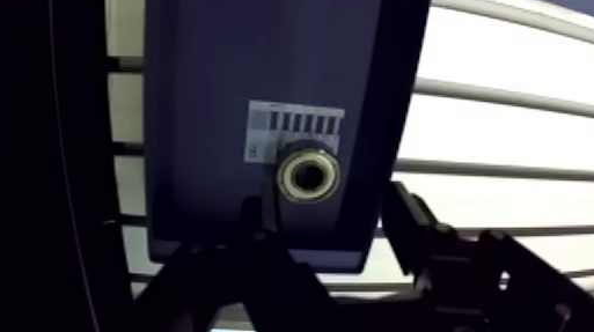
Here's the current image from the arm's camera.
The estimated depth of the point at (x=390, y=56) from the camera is 215 mm.
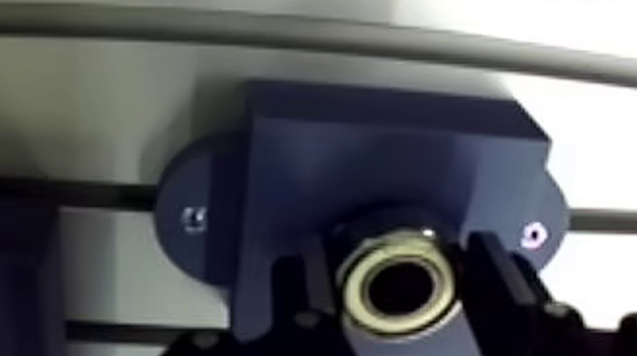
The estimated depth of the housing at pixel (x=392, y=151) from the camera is 176 mm.
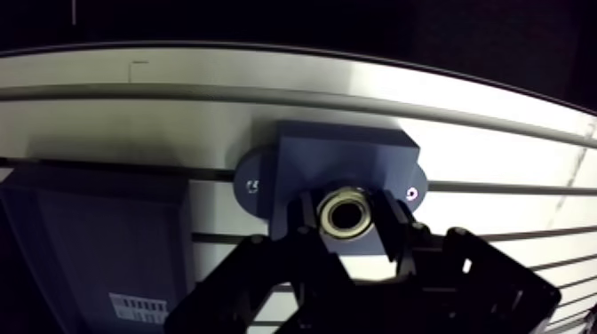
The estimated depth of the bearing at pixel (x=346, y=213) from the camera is 178 mm.
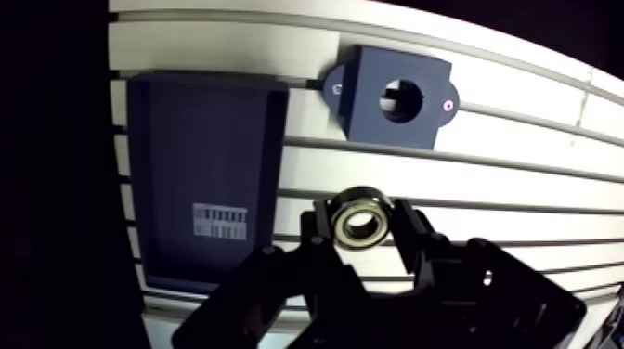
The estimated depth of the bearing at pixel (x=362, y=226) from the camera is 181 mm.
